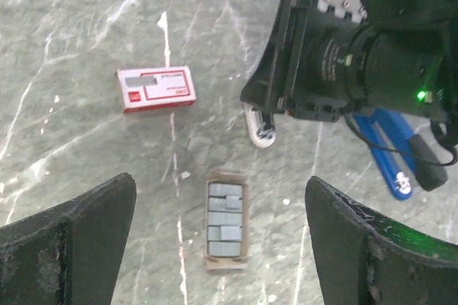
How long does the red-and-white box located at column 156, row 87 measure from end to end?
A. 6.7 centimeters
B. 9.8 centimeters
A.

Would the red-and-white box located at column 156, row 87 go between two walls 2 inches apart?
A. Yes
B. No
A.

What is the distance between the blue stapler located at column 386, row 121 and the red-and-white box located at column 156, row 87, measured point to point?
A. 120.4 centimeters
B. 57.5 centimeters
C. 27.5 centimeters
C.

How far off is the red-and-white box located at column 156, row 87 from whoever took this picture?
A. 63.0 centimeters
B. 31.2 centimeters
B.

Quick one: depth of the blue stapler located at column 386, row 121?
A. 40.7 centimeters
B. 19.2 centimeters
A.

